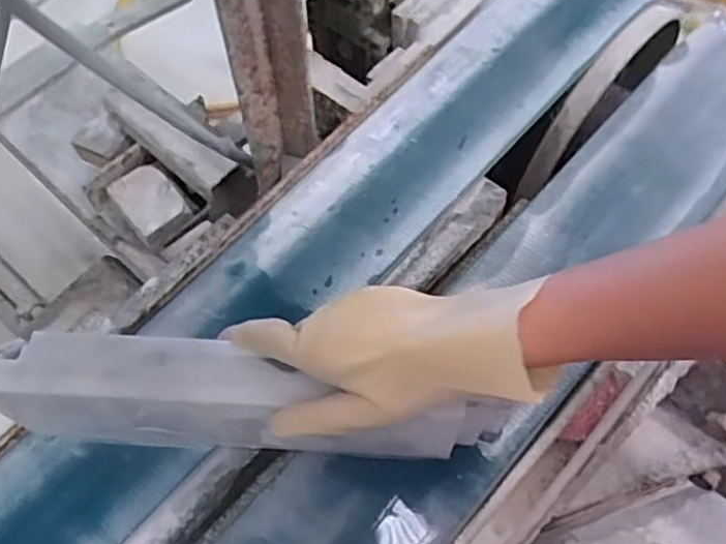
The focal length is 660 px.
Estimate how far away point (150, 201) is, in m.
0.794
